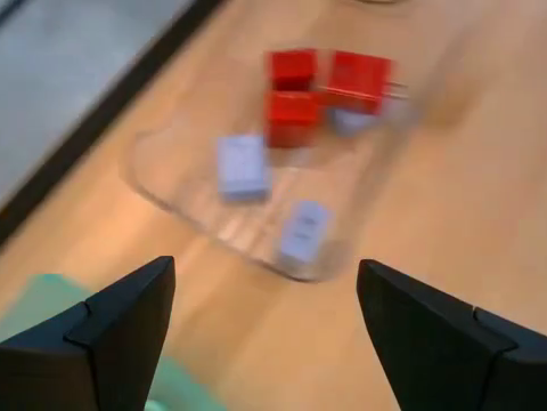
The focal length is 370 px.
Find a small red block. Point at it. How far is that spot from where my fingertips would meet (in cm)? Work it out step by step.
Where the fingertips would meet: pixel (264, 273), depth: about 11.0 cm
Small red block: pixel (293, 106), depth: about 31.6 cm
Forward = object depth - fingertip depth = 31.6 - 11.0 = 20.6 cm
Right of the fingertips: about 4.4 cm
Down from the fingertips: about -10.7 cm
Distance = sqrt(forward^2 + right^2 + down^2) = sqrt(20.6^2 + 4.4^2 + (-10.7)^2) = 23.6 cm
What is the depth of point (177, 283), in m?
0.339
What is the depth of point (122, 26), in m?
1.462
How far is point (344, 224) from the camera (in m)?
0.345
